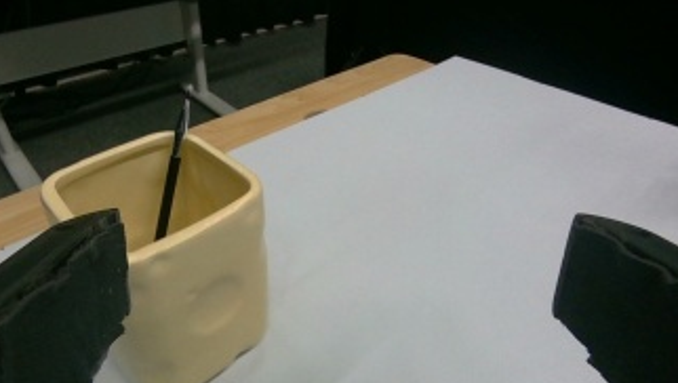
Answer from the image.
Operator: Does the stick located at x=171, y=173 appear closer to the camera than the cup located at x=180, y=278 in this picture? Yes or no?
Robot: No.
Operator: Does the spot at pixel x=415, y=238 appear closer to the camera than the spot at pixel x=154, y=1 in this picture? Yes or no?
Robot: Yes.
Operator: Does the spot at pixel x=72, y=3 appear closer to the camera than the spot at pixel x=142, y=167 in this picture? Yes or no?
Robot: No.
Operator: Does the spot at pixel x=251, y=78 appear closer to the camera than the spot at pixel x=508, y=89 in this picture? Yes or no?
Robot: No.
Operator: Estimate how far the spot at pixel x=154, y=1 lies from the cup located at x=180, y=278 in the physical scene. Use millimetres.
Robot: 2072 mm.
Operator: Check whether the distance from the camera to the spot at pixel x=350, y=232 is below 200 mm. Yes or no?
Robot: No.
